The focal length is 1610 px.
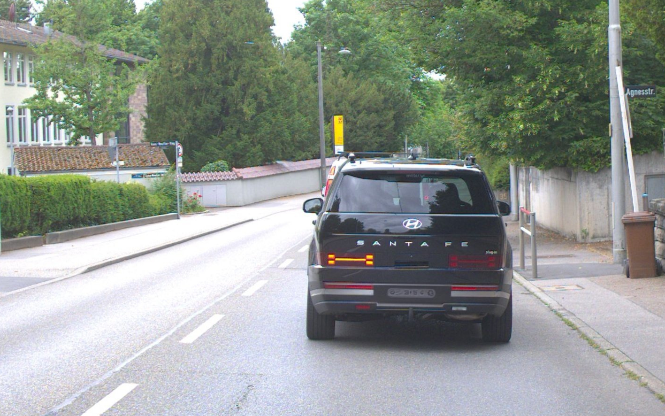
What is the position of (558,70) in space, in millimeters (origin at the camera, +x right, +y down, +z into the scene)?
(4598, -2768, 32553)

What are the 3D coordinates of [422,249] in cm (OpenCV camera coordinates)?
(77, 35, 1370)

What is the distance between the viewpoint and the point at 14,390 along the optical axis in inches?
467

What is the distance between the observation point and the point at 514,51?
33.1 metres

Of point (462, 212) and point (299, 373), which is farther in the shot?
point (462, 212)

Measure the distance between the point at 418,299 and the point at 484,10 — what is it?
18792 millimetres

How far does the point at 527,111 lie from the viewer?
106 feet

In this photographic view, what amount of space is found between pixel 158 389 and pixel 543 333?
18.7 feet

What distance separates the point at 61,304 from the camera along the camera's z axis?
69.4ft

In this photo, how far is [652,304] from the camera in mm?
18705

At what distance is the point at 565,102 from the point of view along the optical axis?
106 feet

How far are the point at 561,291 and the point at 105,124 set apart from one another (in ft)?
196

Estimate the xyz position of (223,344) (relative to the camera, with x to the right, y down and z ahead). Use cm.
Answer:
(-100, 124, 1470)

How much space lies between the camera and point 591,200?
33.2 metres

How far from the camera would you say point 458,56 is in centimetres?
3645

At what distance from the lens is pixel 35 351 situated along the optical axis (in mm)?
14618

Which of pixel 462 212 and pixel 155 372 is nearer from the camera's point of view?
pixel 155 372

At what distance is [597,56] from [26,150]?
5147 centimetres

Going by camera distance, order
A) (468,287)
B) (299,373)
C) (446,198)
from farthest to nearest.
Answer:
(446,198) > (468,287) > (299,373)

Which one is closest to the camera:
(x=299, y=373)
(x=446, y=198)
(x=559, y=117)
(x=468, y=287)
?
(x=299, y=373)

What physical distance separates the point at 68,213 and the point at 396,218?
95.3 feet

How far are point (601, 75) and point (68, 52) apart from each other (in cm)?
4999

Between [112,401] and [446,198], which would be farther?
[446,198]
